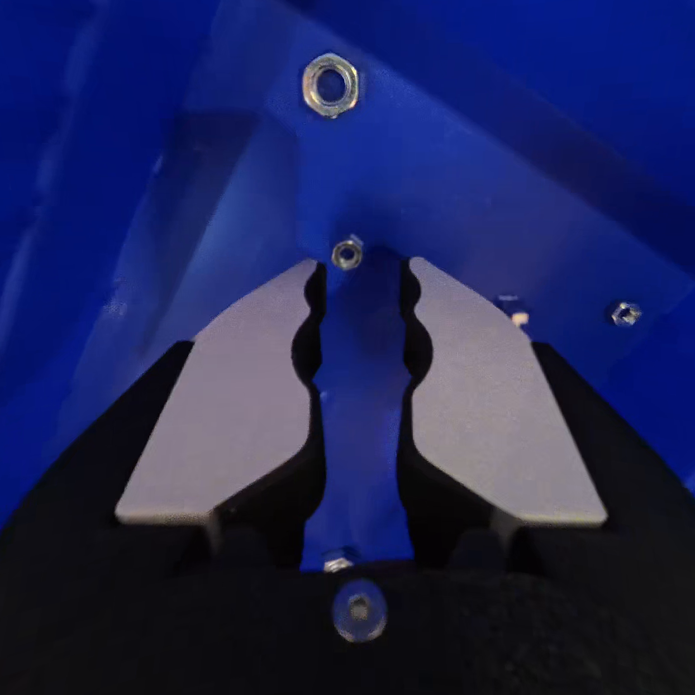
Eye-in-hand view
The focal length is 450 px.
The spot at (334, 311) sits deeper in the scene than the spot at (263, 344), by 7 centimeters.
Between the small nut at (346, 255) and the large nut at (331, 85), the one more in the foreground is the large nut.
Relative to the camera, the blue bin at (3, 52) sits at a depth of 7 centimeters.
A straight line from the blue bin at (3, 52) to the spot at (263, 344) would be 6 centimeters long.
The distance from the camera to the spot at (635, 243) exceeds that to the spot at (194, 484) by 8 centimeters.
